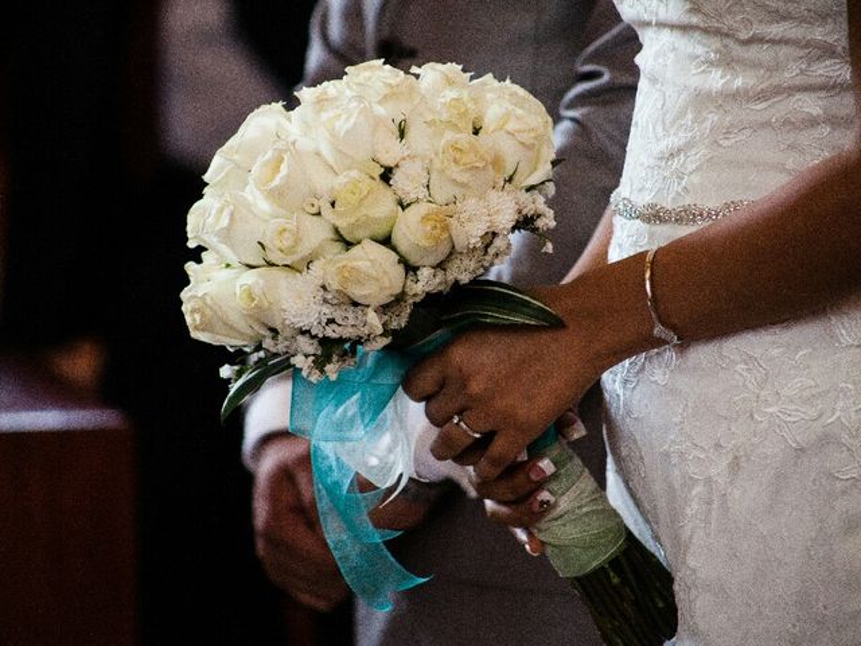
Input: Measure the turquoise ribbon at (x=338, y=479) to the silver bracelet at (x=651, y=307), straight line. No need to be exact.
Output: Approximately 28 centimeters.
Input: the spot at (x=611, y=86) vs the spot at (x=279, y=120), which is further away
Output: The spot at (x=611, y=86) is further.
Input: Depth to the turquoise ribbon at (x=338, y=479), please. No need to be exact.
Output: It's 130 centimeters away.
Input: Find the distance between the silver bracelet at (x=651, y=307) and the camera. No need to be exact.
Output: It's 117 centimeters away.
Input: How far does the spot at (x=373, y=128) lie from the point of view of this shot? No need to be exact.
Output: The camera is 114 centimeters from the spot at (x=373, y=128).
Input: distance camera the spot at (x=706, y=37)
No need to be exact.
Output: The depth is 119 centimeters.
